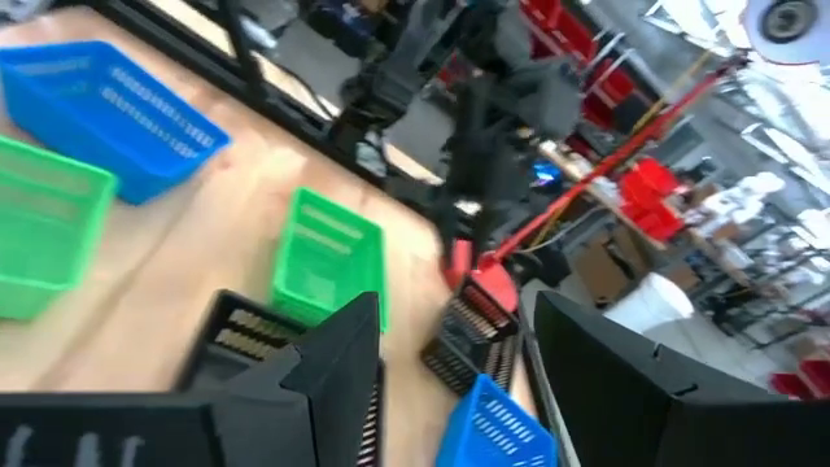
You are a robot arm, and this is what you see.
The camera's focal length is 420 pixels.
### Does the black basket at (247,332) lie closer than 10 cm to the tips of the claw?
No

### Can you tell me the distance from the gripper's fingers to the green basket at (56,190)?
About 0.340 m

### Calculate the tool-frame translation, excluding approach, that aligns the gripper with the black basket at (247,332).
Left: 0.146 m; down: 0.133 m

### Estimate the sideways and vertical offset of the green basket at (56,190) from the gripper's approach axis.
Left: 0.275 m; down: 0.020 m

